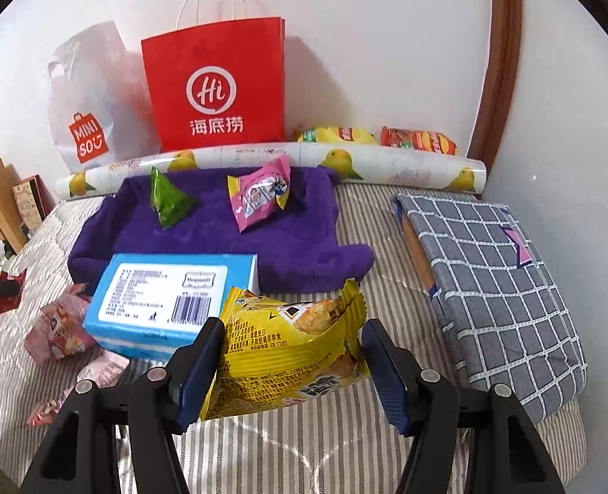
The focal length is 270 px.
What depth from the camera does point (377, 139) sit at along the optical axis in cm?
53.9

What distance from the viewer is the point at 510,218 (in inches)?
13.25

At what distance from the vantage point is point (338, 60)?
422mm

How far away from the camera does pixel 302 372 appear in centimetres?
8.2

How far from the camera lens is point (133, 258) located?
218 millimetres

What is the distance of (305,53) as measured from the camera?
1.348 ft

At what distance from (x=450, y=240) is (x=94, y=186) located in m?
0.589

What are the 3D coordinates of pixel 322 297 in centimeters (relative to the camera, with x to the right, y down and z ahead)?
(1.9, 5.2, 27.0)

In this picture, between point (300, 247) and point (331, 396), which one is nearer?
point (331, 396)

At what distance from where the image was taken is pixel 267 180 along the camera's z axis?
0.318 metres

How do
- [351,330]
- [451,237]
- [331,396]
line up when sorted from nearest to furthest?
[351,330], [331,396], [451,237]

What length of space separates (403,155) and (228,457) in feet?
1.512

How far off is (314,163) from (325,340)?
349mm

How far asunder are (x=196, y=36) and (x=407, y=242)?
17.02 inches

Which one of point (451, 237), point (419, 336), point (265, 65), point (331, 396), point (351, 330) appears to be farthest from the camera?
point (265, 65)

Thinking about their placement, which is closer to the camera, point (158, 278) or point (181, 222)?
point (158, 278)

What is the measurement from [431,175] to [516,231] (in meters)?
0.176

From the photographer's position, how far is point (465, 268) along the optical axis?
0.257 metres

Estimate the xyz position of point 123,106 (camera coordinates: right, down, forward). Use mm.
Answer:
(-311, -249, 333)

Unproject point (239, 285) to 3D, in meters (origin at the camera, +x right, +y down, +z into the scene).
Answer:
(-0.051, 0.030, 0.203)

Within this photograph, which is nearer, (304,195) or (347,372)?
(347,372)

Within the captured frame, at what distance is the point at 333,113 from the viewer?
50.1 cm

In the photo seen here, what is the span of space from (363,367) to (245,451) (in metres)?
0.139
